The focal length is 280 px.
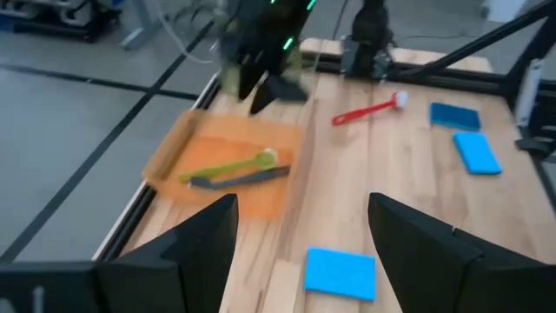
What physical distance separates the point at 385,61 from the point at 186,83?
1.778 m

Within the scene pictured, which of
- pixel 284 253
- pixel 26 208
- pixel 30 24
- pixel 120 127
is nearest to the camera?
pixel 284 253

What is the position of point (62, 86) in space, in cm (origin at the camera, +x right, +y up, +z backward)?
(-168.1, 55.8, -214.2)

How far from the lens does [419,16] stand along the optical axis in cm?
294.2

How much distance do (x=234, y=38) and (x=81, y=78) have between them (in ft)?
7.980

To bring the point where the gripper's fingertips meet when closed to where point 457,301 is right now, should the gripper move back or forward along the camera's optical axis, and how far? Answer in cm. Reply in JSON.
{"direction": "back", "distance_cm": 4.8}

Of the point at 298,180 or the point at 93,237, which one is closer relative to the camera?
the point at 298,180

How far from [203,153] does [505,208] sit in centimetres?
59.0

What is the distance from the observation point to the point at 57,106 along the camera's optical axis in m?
1.993

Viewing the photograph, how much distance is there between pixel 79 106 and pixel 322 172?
212.9 centimetres

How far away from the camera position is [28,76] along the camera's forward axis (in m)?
2.222

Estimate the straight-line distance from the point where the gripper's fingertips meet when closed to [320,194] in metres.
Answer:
0.430

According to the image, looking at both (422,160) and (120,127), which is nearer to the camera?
(422,160)

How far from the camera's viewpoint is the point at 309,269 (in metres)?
0.427

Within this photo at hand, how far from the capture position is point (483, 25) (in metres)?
2.812

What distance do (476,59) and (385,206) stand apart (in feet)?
3.150

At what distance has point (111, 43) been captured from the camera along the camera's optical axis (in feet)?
8.368

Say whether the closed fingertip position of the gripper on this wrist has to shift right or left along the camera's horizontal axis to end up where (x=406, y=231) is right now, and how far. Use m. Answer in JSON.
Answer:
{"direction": "right", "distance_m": 0.026}

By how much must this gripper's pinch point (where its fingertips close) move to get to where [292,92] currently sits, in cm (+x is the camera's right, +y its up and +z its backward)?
(0.7, 11.1, -28.1)

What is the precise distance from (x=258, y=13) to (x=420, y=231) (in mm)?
337

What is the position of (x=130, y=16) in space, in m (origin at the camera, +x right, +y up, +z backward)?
(-1.547, 1.477, -2.879)

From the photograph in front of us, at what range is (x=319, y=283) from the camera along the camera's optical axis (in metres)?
0.413

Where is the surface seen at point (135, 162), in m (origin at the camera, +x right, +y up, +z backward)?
(-0.861, -0.019, -1.670)

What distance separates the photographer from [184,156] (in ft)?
1.935

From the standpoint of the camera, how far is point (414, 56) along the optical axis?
2.734 feet

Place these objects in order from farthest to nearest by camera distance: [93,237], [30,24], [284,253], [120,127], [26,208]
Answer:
[30,24], [120,127], [26,208], [93,237], [284,253]
